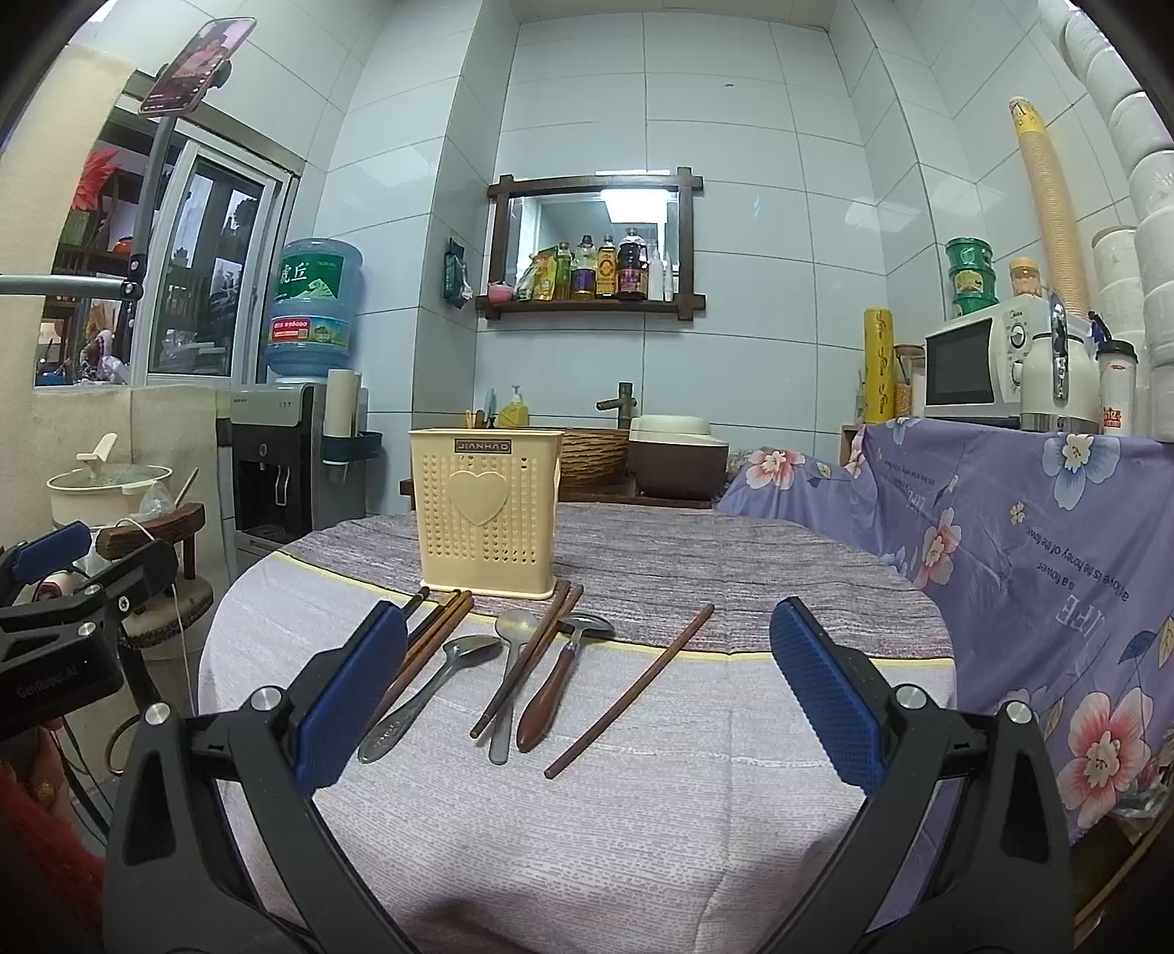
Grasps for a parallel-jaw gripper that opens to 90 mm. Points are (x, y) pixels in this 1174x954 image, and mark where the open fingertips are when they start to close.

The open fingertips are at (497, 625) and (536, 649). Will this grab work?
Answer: No

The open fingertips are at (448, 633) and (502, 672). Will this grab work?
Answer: Yes

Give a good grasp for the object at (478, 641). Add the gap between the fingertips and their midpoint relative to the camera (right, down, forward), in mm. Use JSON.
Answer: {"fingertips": [[442, 638], [500, 669]], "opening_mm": 63, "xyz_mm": [-84, 126, 294]}

